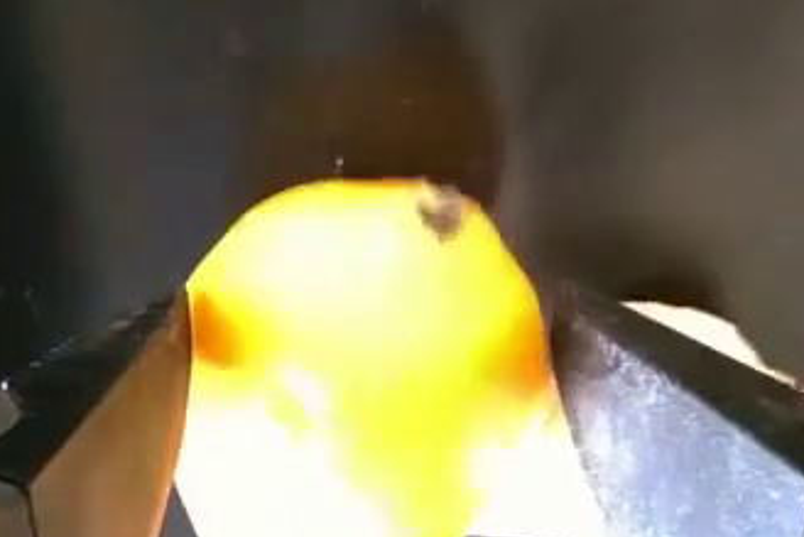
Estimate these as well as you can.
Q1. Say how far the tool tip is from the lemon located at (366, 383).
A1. ~1.7 centimeters

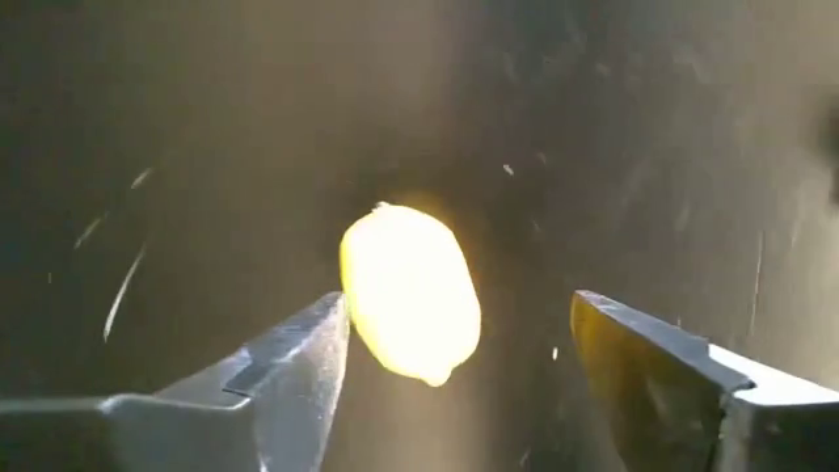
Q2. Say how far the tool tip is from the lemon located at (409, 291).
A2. ~4.0 centimeters

